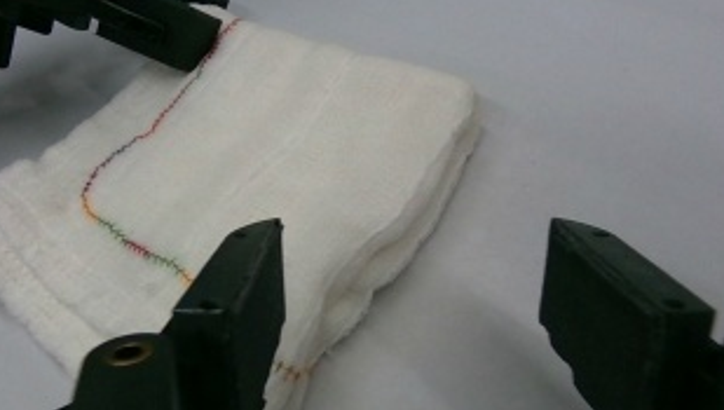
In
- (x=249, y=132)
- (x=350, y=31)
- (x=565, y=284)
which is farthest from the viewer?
(x=350, y=31)

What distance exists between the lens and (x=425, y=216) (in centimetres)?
15.2

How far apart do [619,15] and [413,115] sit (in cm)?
9.6

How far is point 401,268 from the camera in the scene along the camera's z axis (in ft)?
0.477

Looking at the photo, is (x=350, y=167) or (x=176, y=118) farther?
(x=176, y=118)

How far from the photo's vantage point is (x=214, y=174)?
0.171 meters

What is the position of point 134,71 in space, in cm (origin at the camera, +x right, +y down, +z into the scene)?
(-10.6, -6.2, 24.0)

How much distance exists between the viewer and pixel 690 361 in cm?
6.8

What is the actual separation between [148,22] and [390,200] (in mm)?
118

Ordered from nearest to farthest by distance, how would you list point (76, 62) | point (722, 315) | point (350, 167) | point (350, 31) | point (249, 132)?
point (722, 315)
point (350, 167)
point (249, 132)
point (350, 31)
point (76, 62)

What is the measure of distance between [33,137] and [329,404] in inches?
7.33

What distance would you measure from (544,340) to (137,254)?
123mm

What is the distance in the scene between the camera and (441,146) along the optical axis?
0.512ft

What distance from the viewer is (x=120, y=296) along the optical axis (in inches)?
6.10

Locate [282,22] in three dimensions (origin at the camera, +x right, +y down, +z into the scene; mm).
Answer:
(-36, -84, 237)

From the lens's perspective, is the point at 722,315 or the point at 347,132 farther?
the point at 347,132

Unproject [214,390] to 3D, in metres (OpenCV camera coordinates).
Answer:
(-0.020, 0.025, 0.068)

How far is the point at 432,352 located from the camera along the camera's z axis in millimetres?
129

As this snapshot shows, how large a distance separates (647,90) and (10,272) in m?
0.223

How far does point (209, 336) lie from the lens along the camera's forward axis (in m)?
0.066

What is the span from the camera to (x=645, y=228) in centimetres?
13.7

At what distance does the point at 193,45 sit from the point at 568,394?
175 mm

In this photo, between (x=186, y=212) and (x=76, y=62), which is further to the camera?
(x=76, y=62)
